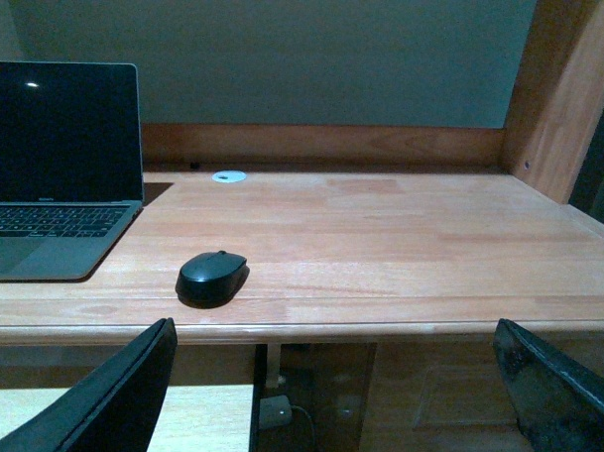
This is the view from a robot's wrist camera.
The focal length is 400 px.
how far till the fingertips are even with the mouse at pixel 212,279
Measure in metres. 0.227
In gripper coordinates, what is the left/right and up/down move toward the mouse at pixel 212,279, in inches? left: 3.3 / down: 5.7
